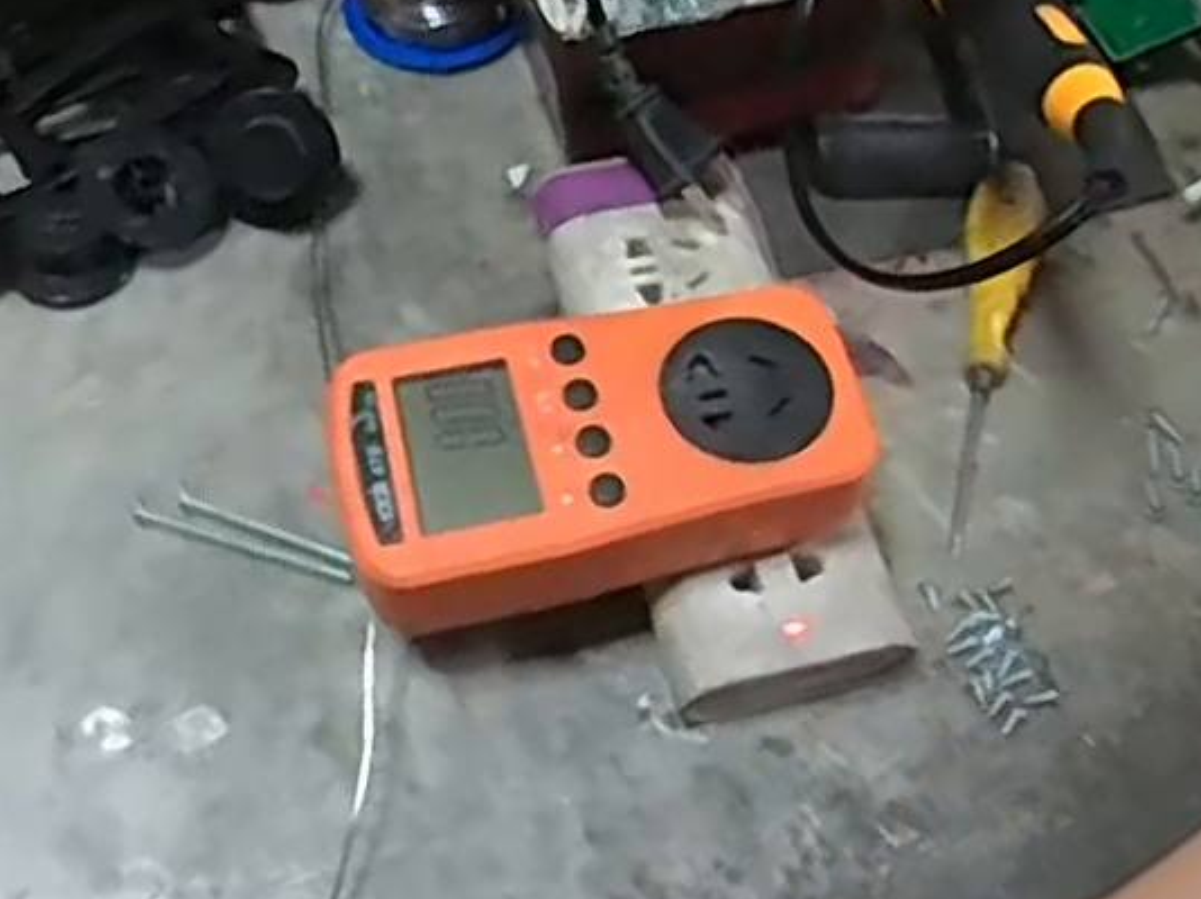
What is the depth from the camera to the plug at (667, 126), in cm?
41.0
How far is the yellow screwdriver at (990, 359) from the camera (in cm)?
42.0
